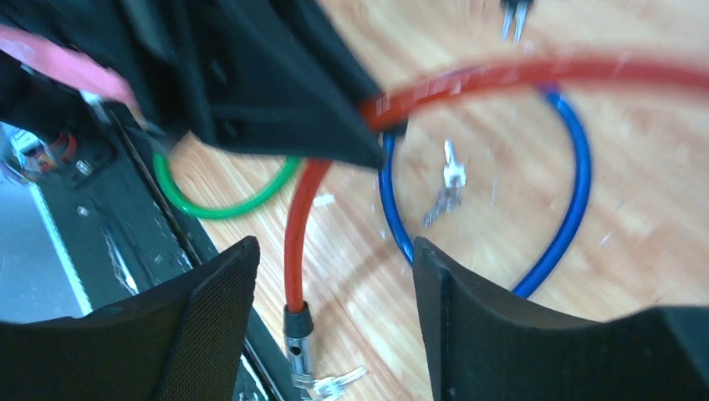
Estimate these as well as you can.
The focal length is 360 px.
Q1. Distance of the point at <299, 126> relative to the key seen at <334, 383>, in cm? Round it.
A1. It's about 24 centimeters.

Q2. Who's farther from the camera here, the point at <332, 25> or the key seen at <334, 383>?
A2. The key seen at <334, 383> is more distant.

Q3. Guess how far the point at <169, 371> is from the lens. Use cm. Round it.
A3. It's about 7 centimeters away.

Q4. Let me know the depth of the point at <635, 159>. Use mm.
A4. It's about 289 millimeters away.

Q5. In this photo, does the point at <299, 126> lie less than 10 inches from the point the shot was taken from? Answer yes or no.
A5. Yes.

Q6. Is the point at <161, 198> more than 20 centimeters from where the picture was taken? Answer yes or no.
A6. Yes.

